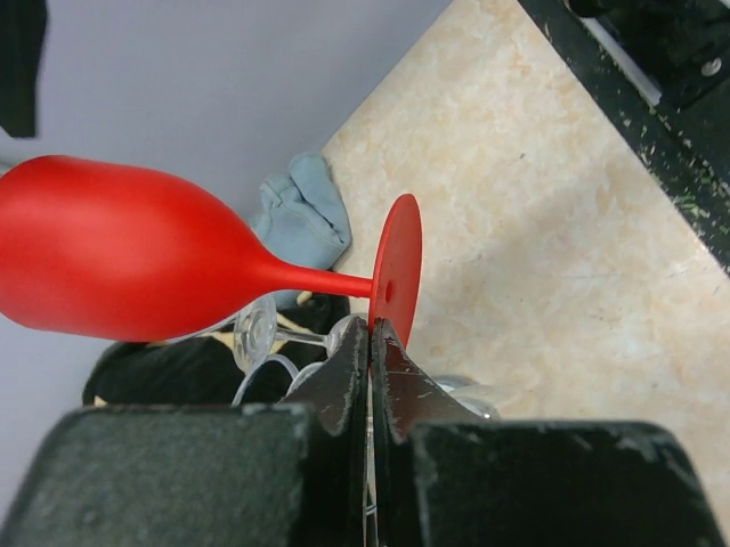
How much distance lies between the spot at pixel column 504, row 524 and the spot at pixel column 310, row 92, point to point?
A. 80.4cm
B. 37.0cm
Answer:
A.
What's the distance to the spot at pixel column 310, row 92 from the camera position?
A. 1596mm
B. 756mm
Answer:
B.
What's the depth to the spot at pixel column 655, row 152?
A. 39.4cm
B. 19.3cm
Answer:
A.
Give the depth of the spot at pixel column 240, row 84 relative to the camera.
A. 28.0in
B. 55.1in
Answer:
A.
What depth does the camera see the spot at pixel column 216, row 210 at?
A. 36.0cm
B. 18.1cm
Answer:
B.
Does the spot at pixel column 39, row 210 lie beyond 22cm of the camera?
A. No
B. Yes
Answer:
A.
